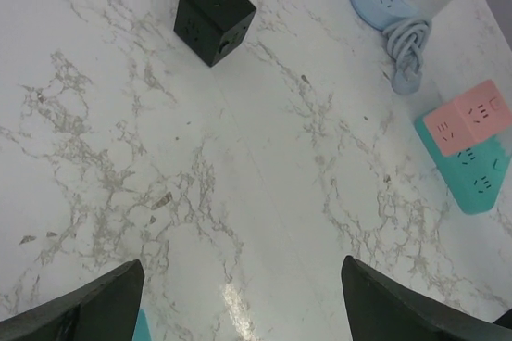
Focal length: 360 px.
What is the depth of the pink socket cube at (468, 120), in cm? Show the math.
Actual size ~ 5.7 cm
Edges: (456, 98), (481, 142)
Size in pixels = sqrt((481 - 456)**2 + (142 - 98)**2) = 51 px
Depth = focal length * actual size / size in pixels = 360 * 5.7 / 51 = 40.2 cm
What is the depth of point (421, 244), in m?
0.458
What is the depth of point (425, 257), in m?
0.455
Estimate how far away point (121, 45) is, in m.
0.388
